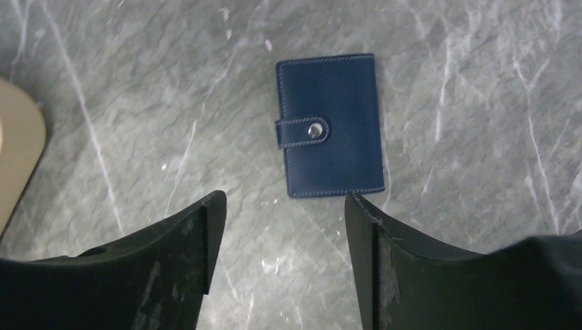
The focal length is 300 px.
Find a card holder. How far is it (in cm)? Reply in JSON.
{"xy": [328, 124], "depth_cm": 22.1}
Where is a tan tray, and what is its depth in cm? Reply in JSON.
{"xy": [22, 128], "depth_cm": 21.1}
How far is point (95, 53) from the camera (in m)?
0.231
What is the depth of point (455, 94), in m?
0.239
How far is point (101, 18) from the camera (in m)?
0.227
